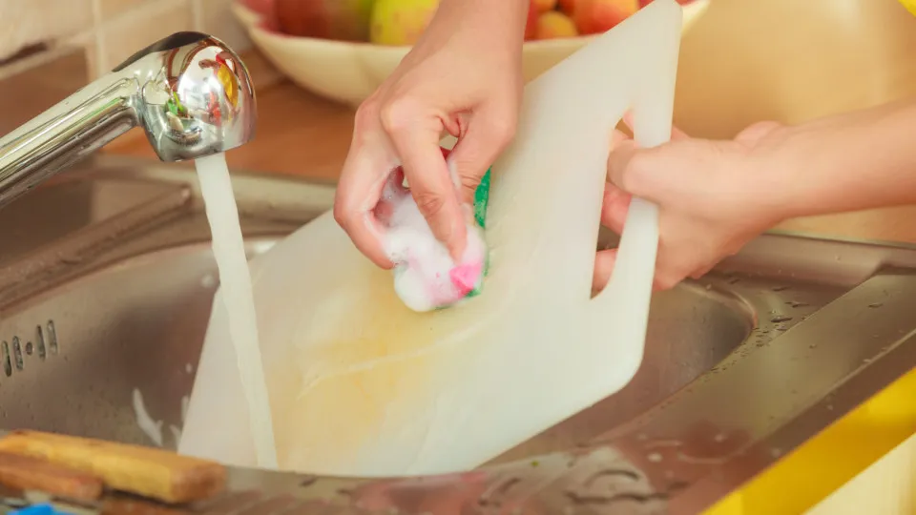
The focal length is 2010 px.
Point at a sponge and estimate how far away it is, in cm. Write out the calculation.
Position in the image: (428, 254)
Edge pixels: (398, 170), (453, 303)
Span in pixels = √((453 - 398)² + (303 - 170)²) = 144 px
True span ≈ 8.2 cm
Distance from the camera = focal length · true span / span in pixels = 2010 · 8.2 / 144 = 114.5 cm
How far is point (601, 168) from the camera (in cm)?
113.6
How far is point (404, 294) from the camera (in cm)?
115.4
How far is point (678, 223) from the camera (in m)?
1.117
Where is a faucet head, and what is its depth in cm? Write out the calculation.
Position in the image: (192, 95)
Edge pixels: (142, 50), (243, 143)
Span in pixels = √((243 - 142)² + (143 - 50)²) = 137 px
True span ≈ 6.6 cm
Distance from the camera = focal length · true span / span in pixels = 2010 · 6.6 / 137 = 96.8 cm
